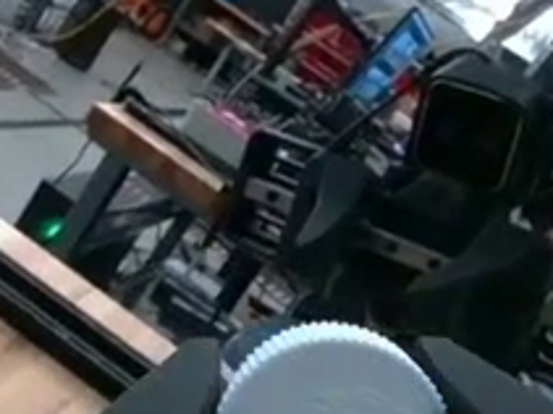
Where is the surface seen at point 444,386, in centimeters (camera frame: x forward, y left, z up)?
(9.1, -1.8, -1.9)

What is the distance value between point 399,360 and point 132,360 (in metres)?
0.700

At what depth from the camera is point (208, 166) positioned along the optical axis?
191.3 cm

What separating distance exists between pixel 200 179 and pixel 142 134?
0.537ft

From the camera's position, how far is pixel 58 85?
5.348 m

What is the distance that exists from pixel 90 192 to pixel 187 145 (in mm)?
247

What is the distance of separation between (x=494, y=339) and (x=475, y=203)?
0.064 metres

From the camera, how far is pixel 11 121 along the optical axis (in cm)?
454.0

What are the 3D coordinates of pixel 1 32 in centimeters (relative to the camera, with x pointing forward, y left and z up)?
(559.9, 182.9, 115.3)

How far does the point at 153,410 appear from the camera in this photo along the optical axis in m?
0.081

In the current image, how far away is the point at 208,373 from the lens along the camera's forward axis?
9.2cm

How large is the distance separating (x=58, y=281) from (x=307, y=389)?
79.4cm

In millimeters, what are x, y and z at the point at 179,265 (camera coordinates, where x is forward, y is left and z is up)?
(3049, 352, -213)

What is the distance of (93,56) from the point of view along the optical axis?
549.3 centimetres

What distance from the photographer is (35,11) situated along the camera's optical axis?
550.4 centimetres

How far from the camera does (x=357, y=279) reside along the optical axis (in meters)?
0.394

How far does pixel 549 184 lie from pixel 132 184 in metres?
1.717

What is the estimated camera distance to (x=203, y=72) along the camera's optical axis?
210.03 inches
